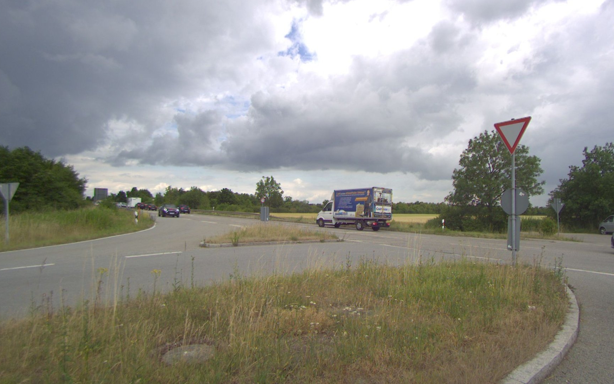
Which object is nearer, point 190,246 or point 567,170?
point 190,246

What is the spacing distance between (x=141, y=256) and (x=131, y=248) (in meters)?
2.00

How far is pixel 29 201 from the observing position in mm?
29568

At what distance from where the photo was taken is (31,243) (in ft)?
41.5

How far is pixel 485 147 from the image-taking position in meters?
28.6

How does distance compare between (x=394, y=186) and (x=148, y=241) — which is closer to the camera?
(x=148, y=241)

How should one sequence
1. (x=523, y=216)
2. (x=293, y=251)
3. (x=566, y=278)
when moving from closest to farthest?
1. (x=566, y=278)
2. (x=293, y=251)
3. (x=523, y=216)

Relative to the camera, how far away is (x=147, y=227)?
19829mm

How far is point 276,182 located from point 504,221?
35.2 meters

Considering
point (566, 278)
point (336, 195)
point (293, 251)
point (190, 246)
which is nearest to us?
point (566, 278)

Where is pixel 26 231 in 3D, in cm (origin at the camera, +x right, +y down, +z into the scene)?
(-1188, 163, 1502)

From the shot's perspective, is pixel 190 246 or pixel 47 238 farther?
pixel 47 238

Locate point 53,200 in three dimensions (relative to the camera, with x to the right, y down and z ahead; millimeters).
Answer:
(-22655, 770, 31758)

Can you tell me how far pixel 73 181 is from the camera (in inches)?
1420

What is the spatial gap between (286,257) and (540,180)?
27246 millimetres

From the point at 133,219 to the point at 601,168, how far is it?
4723 centimetres

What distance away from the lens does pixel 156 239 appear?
13.7 metres

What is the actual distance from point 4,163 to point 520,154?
140ft

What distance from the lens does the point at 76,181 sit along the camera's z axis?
36131 millimetres

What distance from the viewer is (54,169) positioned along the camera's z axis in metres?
35.8

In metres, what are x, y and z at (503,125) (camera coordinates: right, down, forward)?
(4.43, -1.44, 7.80)

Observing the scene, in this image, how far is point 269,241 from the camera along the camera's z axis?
1300 cm

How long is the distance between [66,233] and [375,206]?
18109 millimetres
